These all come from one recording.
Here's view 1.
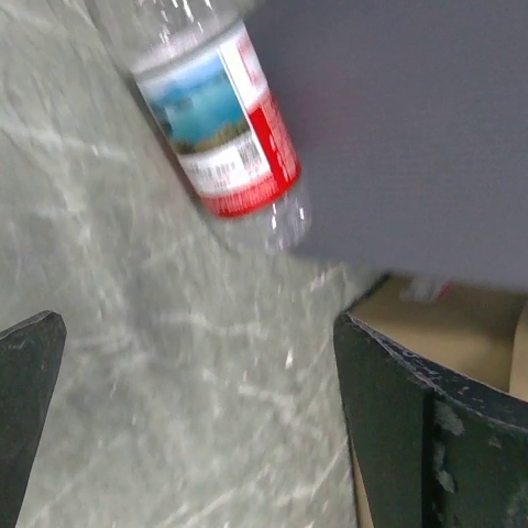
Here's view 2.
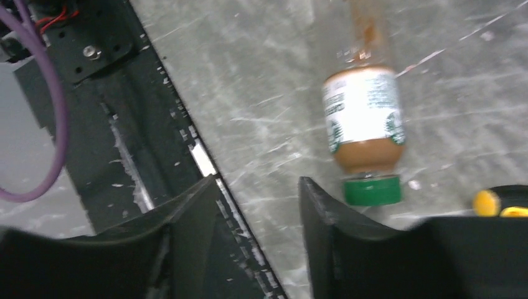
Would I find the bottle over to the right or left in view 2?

Right

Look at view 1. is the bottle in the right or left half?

Left

